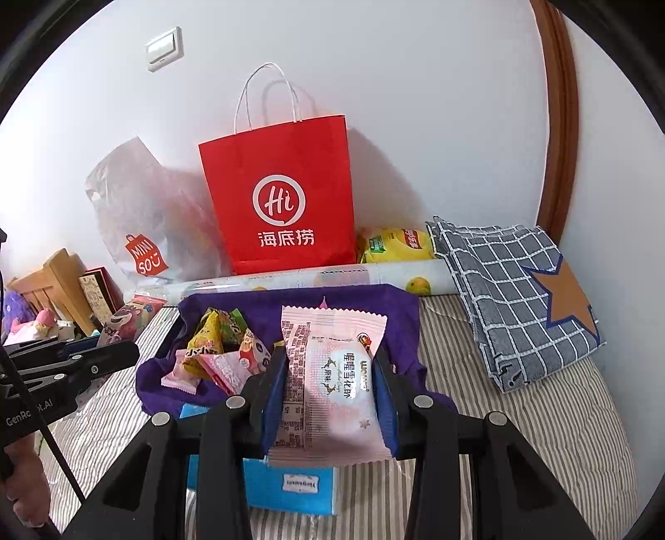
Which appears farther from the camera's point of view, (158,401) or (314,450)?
(158,401)

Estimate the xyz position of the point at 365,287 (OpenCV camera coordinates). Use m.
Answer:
(0.054, -0.003, 0.368)

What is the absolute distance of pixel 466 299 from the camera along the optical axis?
32.8 centimetres

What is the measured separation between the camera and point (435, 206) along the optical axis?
0.461m

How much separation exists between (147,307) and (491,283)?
1.345ft

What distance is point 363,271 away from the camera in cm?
38.2

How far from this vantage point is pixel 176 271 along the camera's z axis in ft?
1.346

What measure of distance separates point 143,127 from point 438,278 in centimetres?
65.3

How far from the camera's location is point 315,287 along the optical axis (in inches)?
14.85

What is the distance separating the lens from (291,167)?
33.1 cm

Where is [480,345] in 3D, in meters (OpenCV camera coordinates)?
(0.196, 0.073, 0.285)

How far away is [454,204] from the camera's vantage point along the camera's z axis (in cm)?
45.4

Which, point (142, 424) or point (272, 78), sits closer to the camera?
point (142, 424)

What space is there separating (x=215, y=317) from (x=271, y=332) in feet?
0.276

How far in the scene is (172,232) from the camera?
0.371 meters

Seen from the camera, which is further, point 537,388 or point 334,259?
point 334,259

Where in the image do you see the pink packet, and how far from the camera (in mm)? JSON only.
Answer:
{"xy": [333, 374], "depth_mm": 100}
